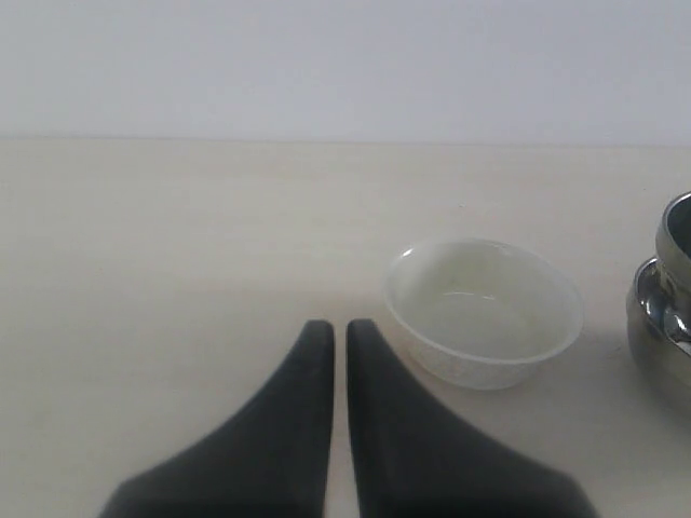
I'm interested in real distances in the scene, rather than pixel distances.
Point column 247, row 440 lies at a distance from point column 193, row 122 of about 65 centimeters.
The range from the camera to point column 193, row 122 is 67 centimeters.
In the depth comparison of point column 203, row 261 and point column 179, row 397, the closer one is point column 179, row 397.
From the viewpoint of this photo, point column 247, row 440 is 7 centimeters away.
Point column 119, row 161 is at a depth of 62 centimeters.
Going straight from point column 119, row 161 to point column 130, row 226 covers 15 centimeters.
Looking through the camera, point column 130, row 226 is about 50 centimeters away.
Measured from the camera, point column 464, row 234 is 50 centimeters away.
